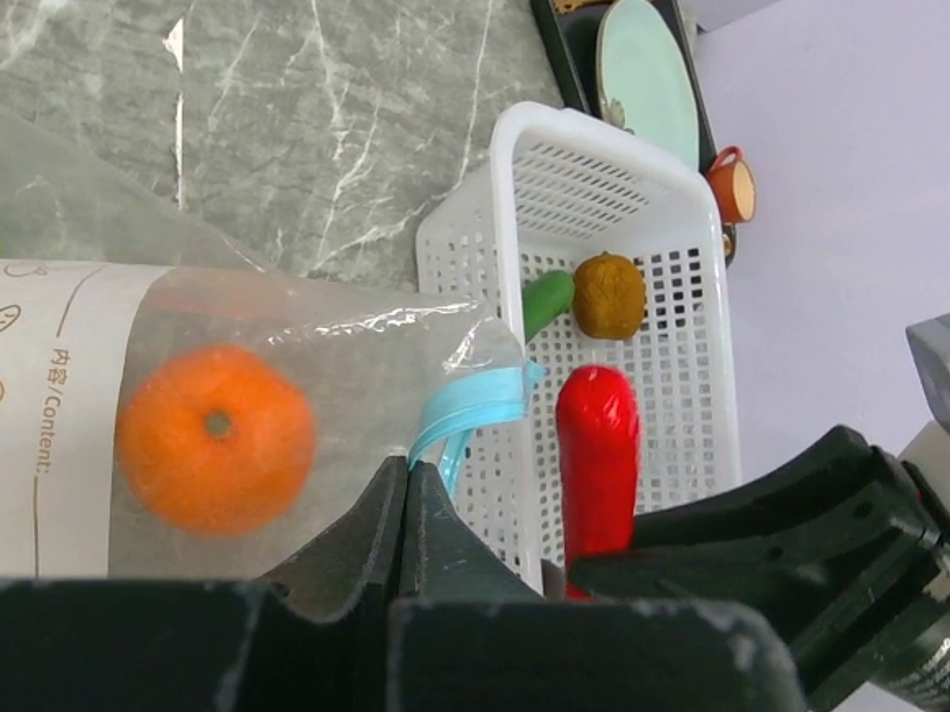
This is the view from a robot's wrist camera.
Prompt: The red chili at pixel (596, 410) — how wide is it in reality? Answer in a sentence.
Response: The red chili at pixel (596, 410) is approximately 1 inch in width.

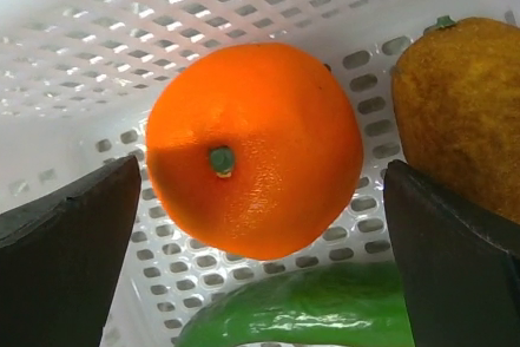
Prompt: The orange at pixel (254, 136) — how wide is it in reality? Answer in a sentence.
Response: The orange at pixel (254, 136) is approximately 3 inches in width.

